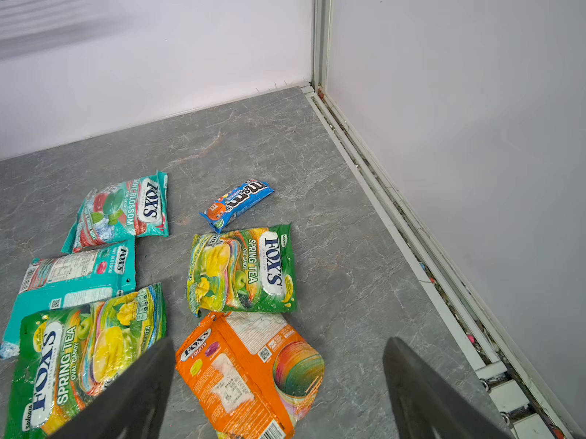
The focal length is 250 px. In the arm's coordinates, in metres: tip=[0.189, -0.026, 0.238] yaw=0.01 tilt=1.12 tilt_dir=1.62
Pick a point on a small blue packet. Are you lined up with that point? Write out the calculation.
Small blue packet: pixel (246, 195)
Where the gripper would land if lowered straight down: (294, 387)
Offset right in the image: about -0.065 m
Offset up in the image: about 0.242 m
Image right, in the arm's axes = (cos(yaw), sin(yaw)) = (cos(0.01), sin(0.01)) = (1.000, 0.010)
Image up, in the arm's axes = (-sin(yaw), cos(yaw)) = (-0.010, 1.000)
Move = offset right * image right + offset up * image up = -0.065 * (1.000, 0.010) + 0.242 * (-0.010, 1.000) = (-0.067, 0.241) m
Goal = tip + move = (0.189, -0.026) + (-0.067, 0.241) = (0.122, 0.215) m
Length of the move = sqrt((-0.067)^2 + 0.241^2) = 0.250 m
Lined up (within 0.02 m)? 0.250 >= 0.02, so no
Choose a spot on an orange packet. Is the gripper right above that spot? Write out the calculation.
Orange packet: pixel (251, 369)
Where the gripper would land if lowered straight down: (294, 387)
Offset right in the image: about -0.044 m
Offset up in the image: about 0.015 m
Image right, in the arm's axes = (cos(yaw), sin(yaw)) = (cos(0.01), sin(0.01)) = (1.000, 0.010)
Image up, in the arm's axes = (-sin(yaw), cos(yaw)) = (-0.010, 1.000)
Move = offset right * image right + offset up * image up = -0.044 * (1.000, 0.010) + 0.015 * (-0.010, 1.000) = (-0.044, 0.015) m
Goal = tip + move = (0.189, -0.026) + (-0.044, 0.015) = (0.145, -0.011) m
Length of the move = sqrt((-0.044)^2 + 0.015^2) = 0.046 m
Lined up (within 0.02 m)? 0.046 >= 0.02, so no
